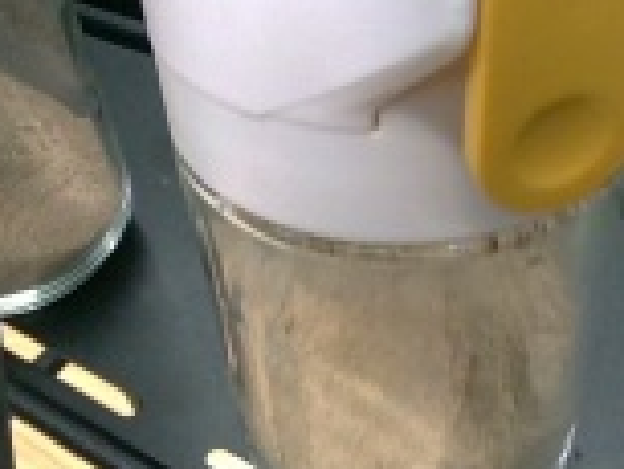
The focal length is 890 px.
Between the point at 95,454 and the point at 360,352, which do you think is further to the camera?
the point at 95,454

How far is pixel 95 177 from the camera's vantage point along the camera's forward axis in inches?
7.61

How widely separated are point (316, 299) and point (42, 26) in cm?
9.4

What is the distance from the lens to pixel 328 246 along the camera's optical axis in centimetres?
9.7

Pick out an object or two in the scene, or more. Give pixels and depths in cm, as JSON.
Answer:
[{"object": "upright spice jar", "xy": [397, 205], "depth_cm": 9.1}]

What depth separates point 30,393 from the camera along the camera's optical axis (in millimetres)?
178

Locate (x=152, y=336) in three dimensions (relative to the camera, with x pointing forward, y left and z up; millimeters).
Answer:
(192, 35, -22)

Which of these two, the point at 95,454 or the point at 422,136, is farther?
the point at 95,454

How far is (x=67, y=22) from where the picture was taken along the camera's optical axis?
17.7 cm

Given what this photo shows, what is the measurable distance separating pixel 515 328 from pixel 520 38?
0.155ft

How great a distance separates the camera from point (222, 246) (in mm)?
110

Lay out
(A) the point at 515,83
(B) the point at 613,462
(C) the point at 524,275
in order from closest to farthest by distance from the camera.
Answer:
(A) the point at 515,83 → (C) the point at 524,275 → (B) the point at 613,462

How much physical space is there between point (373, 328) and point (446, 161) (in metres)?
0.026

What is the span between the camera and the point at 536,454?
132 millimetres

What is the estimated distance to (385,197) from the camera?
9.0 centimetres

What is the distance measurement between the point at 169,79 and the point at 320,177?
0.071ft

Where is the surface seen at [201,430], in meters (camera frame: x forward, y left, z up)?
(0.173, 0.022, -0.039)

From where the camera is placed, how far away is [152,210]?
0.729ft
